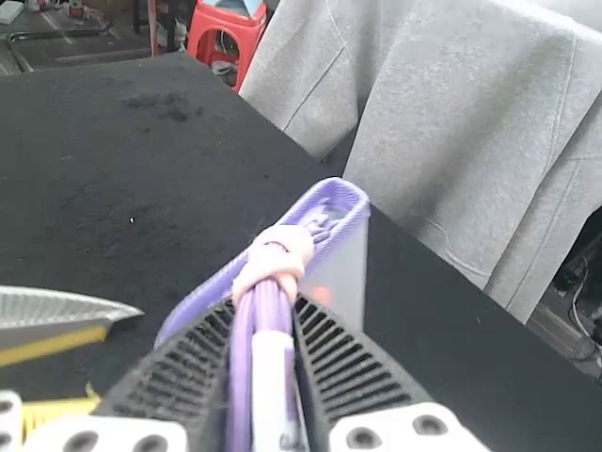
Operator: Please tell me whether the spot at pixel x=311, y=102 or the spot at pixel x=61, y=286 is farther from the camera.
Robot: The spot at pixel x=311, y=102
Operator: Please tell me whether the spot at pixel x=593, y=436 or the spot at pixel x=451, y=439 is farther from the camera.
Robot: The spot at pixel x=593, y=436
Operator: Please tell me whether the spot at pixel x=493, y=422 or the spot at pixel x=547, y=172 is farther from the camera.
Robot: The spot at pixel x=547, y=172
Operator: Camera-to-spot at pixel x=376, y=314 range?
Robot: ~0.415 m
